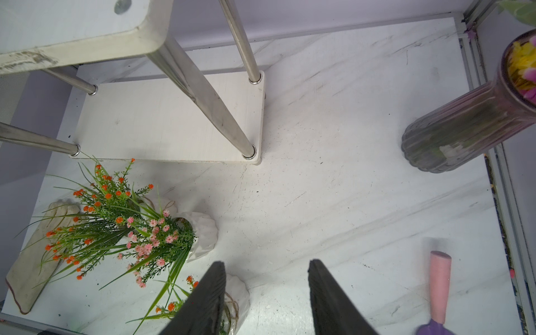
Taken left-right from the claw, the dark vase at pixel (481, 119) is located 27cm to the right.
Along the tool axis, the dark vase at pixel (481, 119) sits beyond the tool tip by 17cm.
